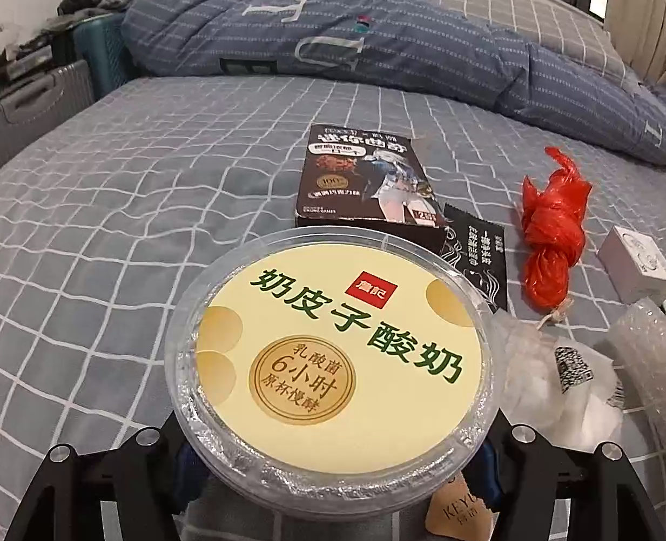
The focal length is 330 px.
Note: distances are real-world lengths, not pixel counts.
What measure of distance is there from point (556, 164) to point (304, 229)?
0.572m

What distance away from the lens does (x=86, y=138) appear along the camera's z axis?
41.7cm

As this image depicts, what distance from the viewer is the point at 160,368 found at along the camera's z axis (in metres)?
0.154

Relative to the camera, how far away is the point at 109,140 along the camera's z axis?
0.398 meters

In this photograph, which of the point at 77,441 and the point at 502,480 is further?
the point at 77,441

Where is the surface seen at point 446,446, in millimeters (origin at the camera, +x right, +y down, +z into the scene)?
(24, 36, 59)

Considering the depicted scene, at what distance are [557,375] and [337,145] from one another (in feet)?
0.719

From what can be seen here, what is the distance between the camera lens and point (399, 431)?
0.199ft

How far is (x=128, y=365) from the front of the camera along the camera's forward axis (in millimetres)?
155

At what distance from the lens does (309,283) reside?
0.090 meters

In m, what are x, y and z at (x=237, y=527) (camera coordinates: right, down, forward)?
(-0.040, 0.105, 0.102)

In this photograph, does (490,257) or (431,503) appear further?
(490,257)

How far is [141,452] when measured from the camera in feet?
0.201

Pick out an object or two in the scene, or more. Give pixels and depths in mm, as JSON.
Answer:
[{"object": "yogurt cup", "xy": [332, 357], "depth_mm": 73}, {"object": "dark snack box", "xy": [364, 178], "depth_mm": 213}]

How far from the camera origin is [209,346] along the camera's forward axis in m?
0.072

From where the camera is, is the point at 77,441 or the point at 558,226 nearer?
the point at 77,441

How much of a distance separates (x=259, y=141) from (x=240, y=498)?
37.3 centimetres

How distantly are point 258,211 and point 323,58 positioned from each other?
0.584m
